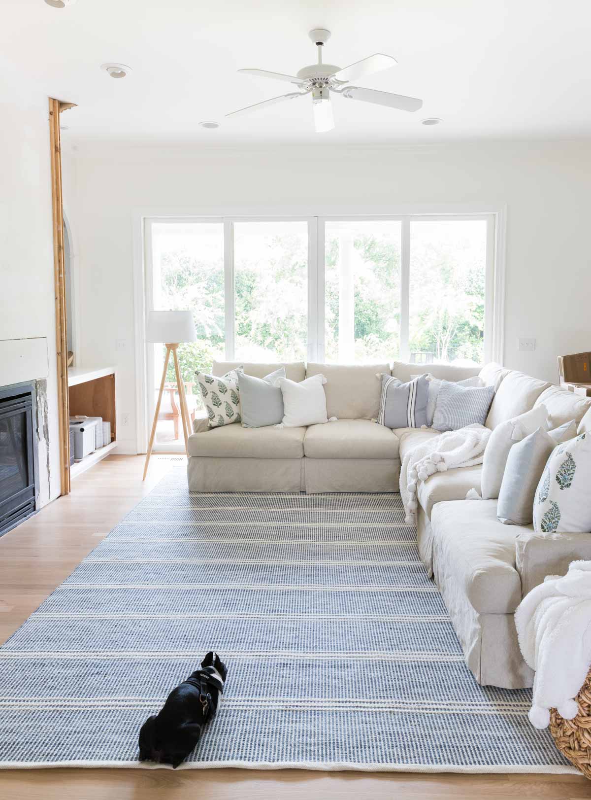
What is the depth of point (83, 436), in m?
5.133
